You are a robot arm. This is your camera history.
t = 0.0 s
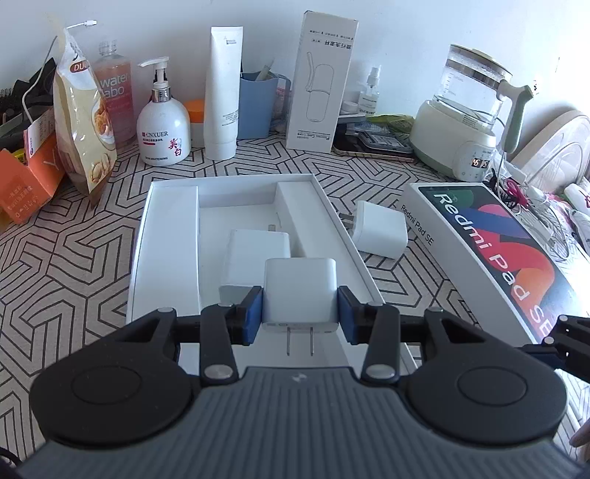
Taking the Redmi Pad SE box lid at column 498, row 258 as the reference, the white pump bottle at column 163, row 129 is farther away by 65 millimeters.
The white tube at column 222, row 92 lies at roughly 298 millimeters from the camera.
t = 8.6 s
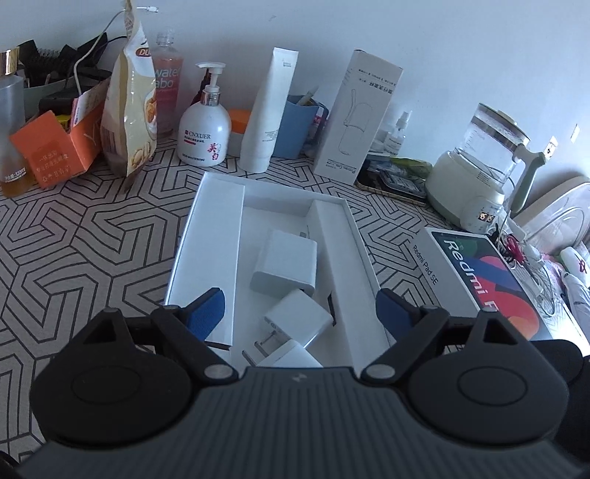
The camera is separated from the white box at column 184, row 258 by 197 millimeters.
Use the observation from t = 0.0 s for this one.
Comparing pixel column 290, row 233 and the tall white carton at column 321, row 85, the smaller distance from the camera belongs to pixel column 290, row 233.
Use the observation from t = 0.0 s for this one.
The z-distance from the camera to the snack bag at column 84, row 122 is 202 millimeters.
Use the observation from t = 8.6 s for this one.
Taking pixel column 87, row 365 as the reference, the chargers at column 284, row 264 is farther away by 183 millimeters.
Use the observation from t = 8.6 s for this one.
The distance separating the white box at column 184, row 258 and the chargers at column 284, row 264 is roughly 82 millimeters.
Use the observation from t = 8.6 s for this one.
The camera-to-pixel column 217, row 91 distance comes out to 324 millimeters.
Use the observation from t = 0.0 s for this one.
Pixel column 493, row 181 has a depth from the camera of 405 millimeters.
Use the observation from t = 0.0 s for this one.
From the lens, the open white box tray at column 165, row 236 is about 201 millimeters away.
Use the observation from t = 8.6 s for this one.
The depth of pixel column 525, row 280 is 380 millimeters.
